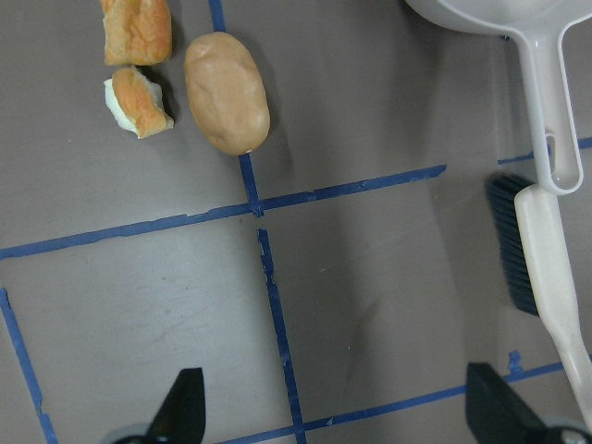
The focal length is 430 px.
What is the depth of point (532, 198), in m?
0.363
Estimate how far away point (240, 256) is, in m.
0.401
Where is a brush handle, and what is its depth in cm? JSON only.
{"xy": [537, 205], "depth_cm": 36.5}
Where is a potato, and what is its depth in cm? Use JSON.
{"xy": [227, 97], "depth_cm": 31.5}
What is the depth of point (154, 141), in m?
0.371
